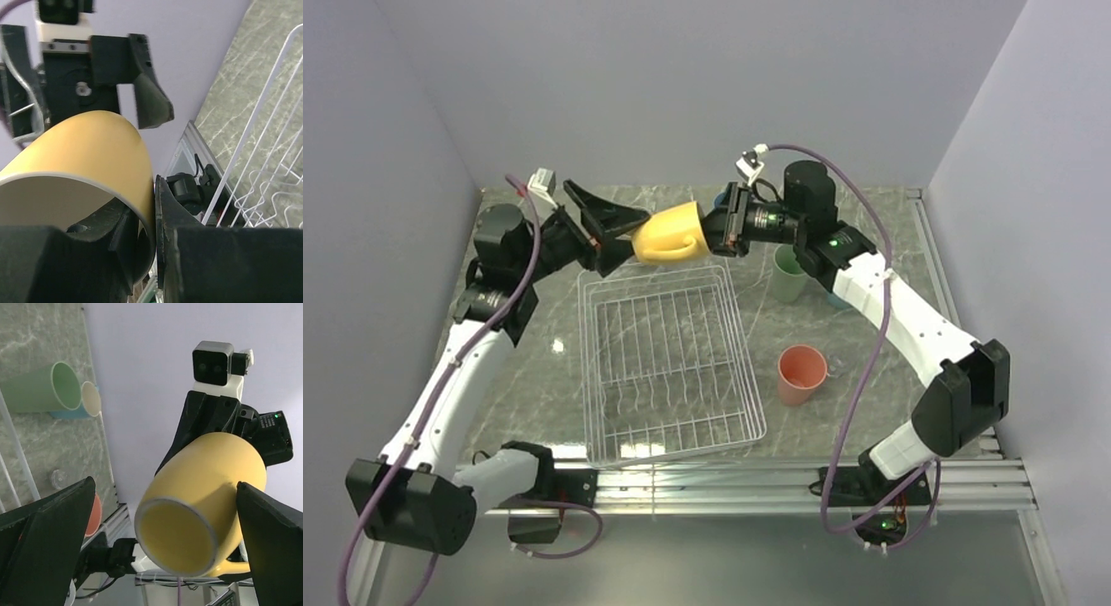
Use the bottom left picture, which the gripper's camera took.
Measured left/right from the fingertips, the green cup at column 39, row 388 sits 22.6 centimeters to the left.
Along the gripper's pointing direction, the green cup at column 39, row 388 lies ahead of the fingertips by 26.9 centimeters.
